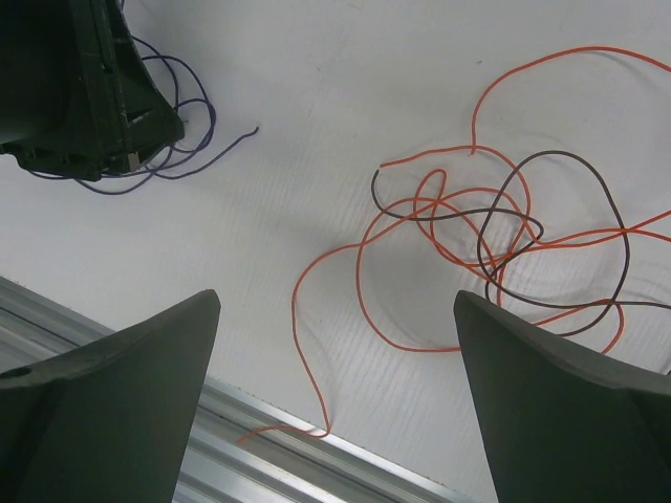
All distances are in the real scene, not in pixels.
Q1. Compute the norm of the vector from the spot at pixel (384, 168) to the spot at pixel (483, 276).
A1. Roughly 3.6 inches

Q2. Which is the closer of the two, the spot at pixel (85, 298) or the spot at pixel (468, 145)?
A2. The spot at pixel (468, 145)

Q3. distance camera the spot at pixel (483, 276)
A3. Roughly 9.9 inches

Q4. Need the farther of the spot at pixel (417, 35) and the spot at pixel (213, 367) from the camera.
A4. The spot at pixel (213, 367)

Q5. From where this photo was taken, how far away is the spot at pixel (241, 129)?
A5. Roughly 10.7 inches

Q6. What's the camera's distance to the spot at pixel (384, 168)?
A6. Roughly 10.2 inches

